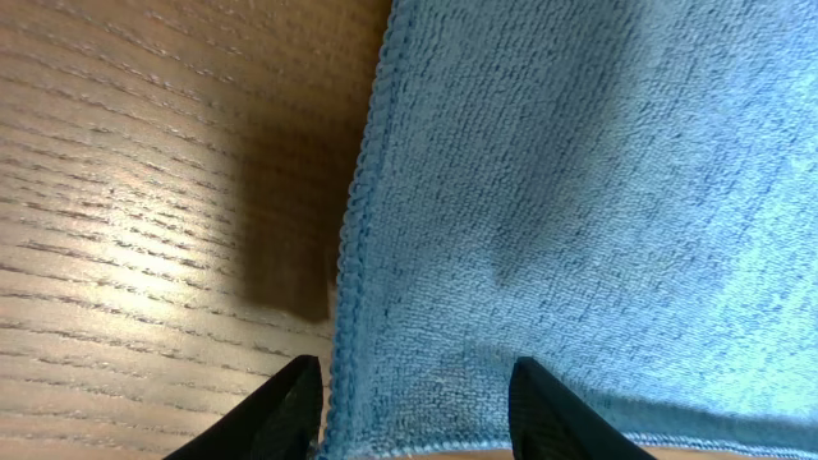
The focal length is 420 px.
<question>With 1.8 centimeters more along my pointing direction, would I still be short of the cloth at 575,192?</question>
<answer>Yes.</answer>
<question>Compute the lateral displacement of the cloth at 575,192 from the center of the fingertips.</question>
<answer>Right by 4.4 centimeters.</answer>
<question>Hand frame: the cloth at 575,192's up/down offset from the tool axis?</question>
<answer>Up by 3.3 centimeters.</answer>
